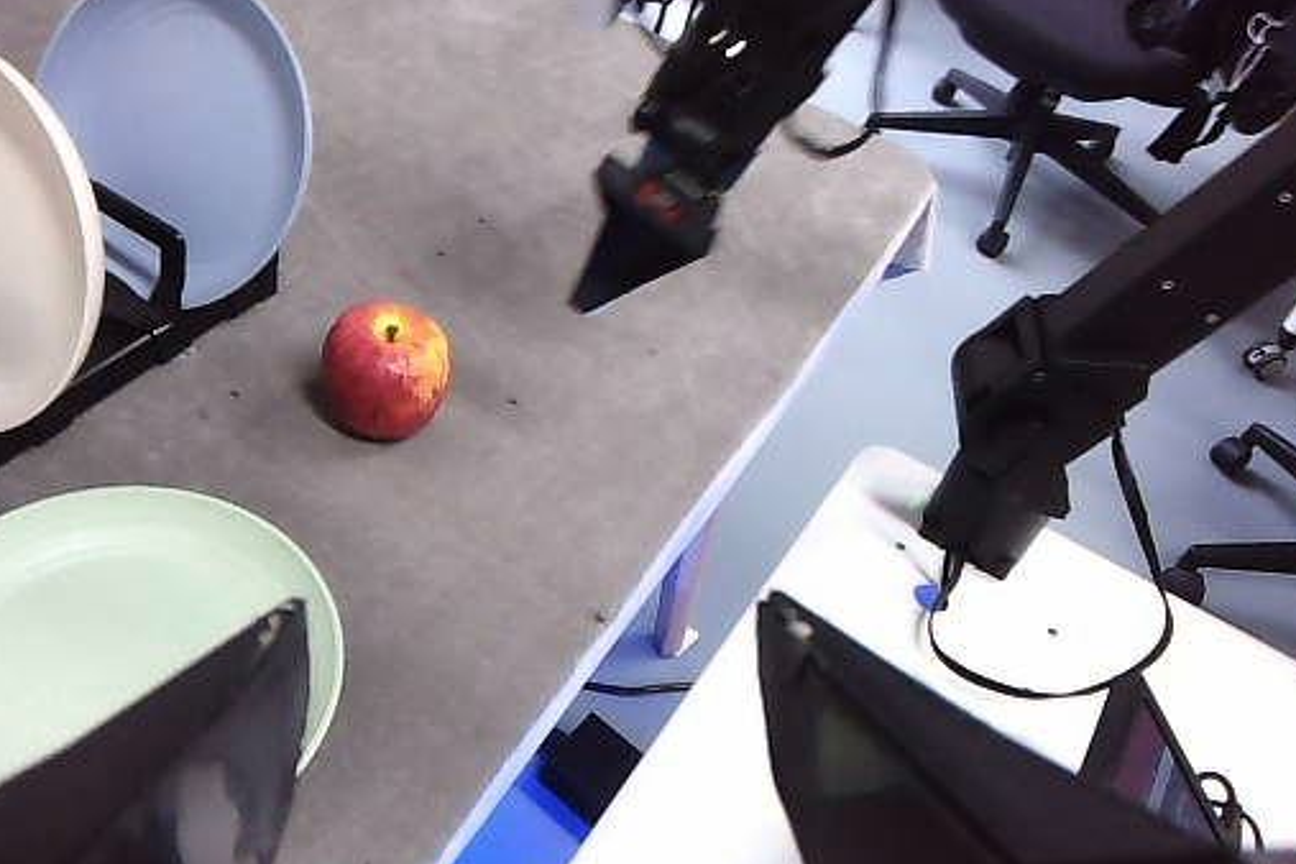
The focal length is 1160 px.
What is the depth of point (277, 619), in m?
0.123
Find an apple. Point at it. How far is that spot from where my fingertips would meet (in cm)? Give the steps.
Where the fingertips would meet: pixel (534, 634), depth ~ 13.3 cm
Apple: pixel (389, 361), depth ~ 62.5 cm
Ahead = object depth - fingertip depth = 62.5 - 13.3 = 49.2 cm
Right of the fingertips ~ -7.8 cm
Down from the fingertips ~ -4.8 cm
Distance = sqrt(ahead**2 + right**2 + down**2) = sqrt(49.2**2 + (-7.8)**2 + (-4.8)**2) = 50.0 cm
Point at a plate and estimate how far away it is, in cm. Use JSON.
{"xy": [75, 601], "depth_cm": 55.3}
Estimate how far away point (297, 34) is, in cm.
95.8
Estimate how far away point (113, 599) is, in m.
0.557
